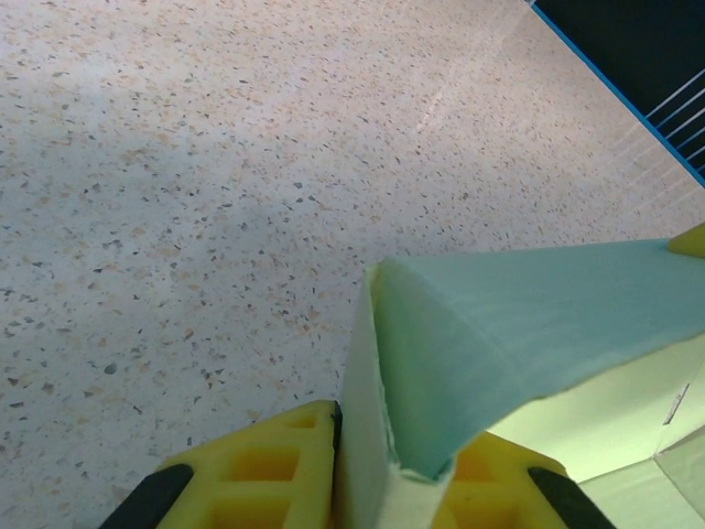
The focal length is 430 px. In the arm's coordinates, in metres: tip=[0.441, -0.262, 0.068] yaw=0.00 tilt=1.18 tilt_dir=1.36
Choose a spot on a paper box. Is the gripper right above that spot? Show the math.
Paper box: at (566, 352)
Where the gripper would land: (358, 421)
Offset right in the picture ≈ 0.014 m
Offset up in the picture ≈ 0.000 m
Picture right, in the arm's axes = (cos(yaw), sin(yaw)) = (cos(0.00), sin(0.00)) = (1.000, 0.000)
Picture up, in the arm's axes = (-sin(yaw), cos(yaw)) = (0.000, 1.000)
Move = offset right × picture right + offset up × picture up = 0.014 × (1.000, 0.000) + 0.000 × (0.000, 1.000) = (0.014, 0.000) m
Goal = tip + move = (0.441, -0.262) + (0.014, 0.000) = (0.455, -0.262) m
Length of the move = √(0.014² + 0.000²) = 0.014 m
Lined up (within 0.02 m)? 0.014 < 0.02, so yes
